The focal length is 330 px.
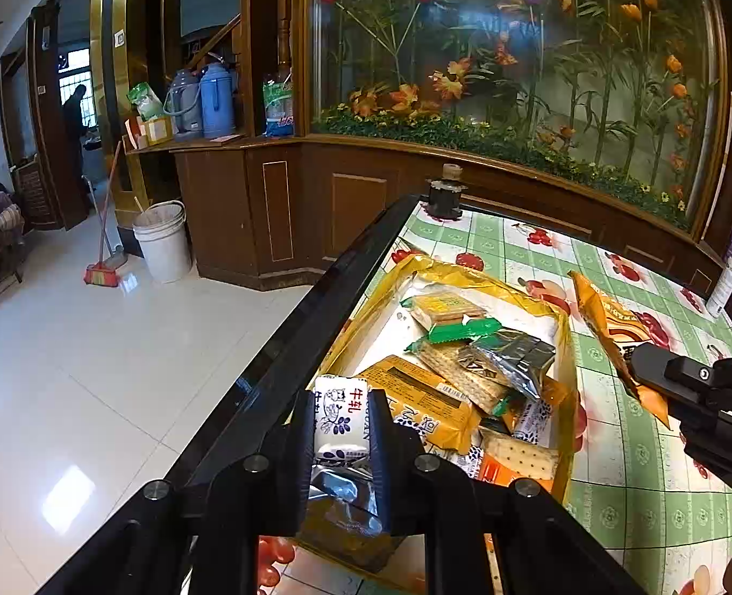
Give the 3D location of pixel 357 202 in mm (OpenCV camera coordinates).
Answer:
(-30, -397, 1349)

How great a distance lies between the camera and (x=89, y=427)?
34.39 inches

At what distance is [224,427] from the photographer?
0.734 ft

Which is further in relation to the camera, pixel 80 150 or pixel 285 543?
pixel 80 150

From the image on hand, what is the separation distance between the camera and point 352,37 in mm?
1023

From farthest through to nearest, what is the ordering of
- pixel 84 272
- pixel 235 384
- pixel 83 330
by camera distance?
pixel 84 272
pixel 83 330
pixel 235 384

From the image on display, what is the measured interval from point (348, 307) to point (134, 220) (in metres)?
1.79

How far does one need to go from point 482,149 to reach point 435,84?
0.30 metres

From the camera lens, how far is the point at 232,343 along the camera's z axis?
1.31m

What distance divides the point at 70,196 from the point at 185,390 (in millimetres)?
2755

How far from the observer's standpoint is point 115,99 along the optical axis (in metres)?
1.21

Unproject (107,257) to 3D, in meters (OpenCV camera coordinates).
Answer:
(-1.784, -0.308, 1.782)

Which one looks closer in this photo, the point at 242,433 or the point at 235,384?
the point at 242,433

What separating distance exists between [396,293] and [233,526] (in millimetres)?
292

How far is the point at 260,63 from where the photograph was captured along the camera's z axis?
1.11 m

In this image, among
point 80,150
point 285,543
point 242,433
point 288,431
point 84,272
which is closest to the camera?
point 288,431

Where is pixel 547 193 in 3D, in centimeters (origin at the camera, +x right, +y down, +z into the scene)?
(69.6, -40.0, 108.5)

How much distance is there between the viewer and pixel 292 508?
0.06 m

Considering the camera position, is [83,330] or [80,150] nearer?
[83,330]

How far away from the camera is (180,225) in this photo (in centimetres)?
152.2

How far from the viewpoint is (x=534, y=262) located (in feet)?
1.53

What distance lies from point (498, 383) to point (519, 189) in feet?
3.67

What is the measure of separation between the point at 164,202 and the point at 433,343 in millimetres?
1921
